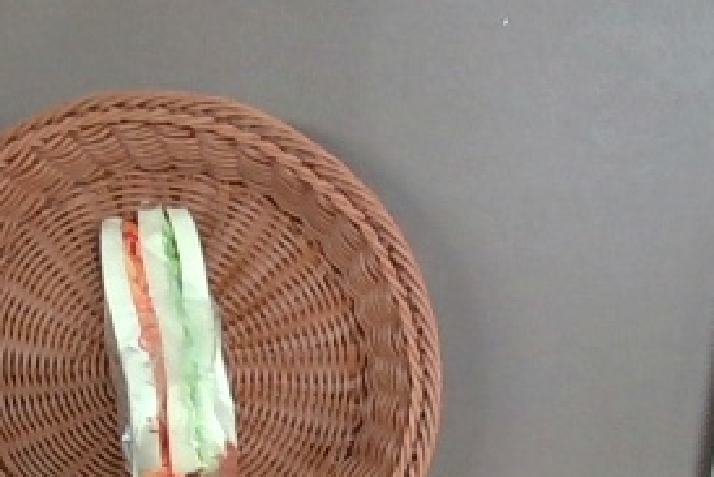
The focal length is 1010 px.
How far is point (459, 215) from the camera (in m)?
0.545
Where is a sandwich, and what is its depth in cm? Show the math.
Pixel: (157, 290)
Endpoints: (116, 363), (219, 347)
Size in pixels = sqrt((219 - 116)^2 + (363 - 347)^2) = 104 px
True size ≈ 5.0 cm
Distance = focal length * true size / size in pixels = 1010 * 5.0 / 104 = 48.6 cm
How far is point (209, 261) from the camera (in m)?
0.541
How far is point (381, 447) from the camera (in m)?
0.537
